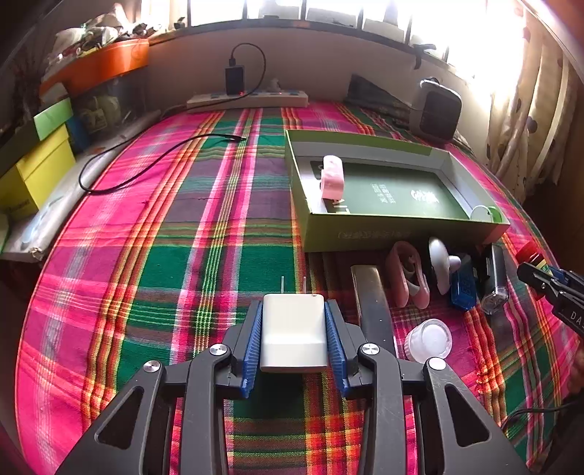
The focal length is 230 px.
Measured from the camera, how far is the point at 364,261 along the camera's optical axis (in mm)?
159

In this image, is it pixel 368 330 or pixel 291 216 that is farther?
pixel 291 216

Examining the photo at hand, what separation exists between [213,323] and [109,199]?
0.657 feet

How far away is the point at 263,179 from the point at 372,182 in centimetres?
11.5

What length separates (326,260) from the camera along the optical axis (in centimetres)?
15.7

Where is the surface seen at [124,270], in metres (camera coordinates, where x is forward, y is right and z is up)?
(0.137, -0.128, -0.017)

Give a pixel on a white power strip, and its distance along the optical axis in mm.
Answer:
[248, 99], 378 mm

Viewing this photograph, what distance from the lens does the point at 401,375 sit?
0.205 feet

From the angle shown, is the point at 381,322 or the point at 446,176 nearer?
the point at 381,322

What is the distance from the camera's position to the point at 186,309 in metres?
0.125

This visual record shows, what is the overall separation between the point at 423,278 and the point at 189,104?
492 millimetres

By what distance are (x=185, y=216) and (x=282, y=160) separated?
12.6cm

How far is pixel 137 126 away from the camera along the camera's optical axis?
1.162 ft

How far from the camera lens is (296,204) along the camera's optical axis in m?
0.176

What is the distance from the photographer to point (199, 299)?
131 millimetres

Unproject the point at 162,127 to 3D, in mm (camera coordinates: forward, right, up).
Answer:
(325, -240, 226)

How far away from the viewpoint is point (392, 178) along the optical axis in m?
0.235

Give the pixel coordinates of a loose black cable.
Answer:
(149,167)

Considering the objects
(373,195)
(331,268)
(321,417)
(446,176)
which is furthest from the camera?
(446,176)
